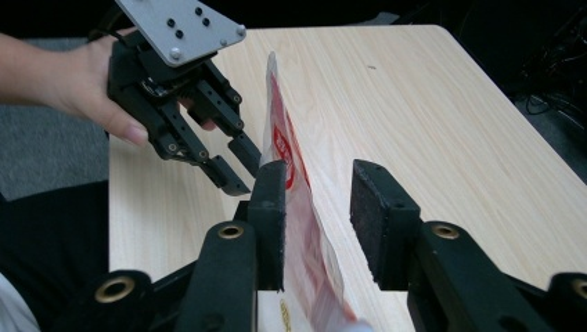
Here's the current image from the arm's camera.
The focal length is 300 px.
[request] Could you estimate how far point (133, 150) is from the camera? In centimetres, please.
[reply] 33.3 centimetres.
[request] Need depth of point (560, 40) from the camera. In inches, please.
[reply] 56.2 inches.
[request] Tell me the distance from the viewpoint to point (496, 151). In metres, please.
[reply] 0.428 metres.
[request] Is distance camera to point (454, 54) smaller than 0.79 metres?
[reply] Yes.
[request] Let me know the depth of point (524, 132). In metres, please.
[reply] 0.463 metres.
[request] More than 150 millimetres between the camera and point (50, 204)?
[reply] Yes.
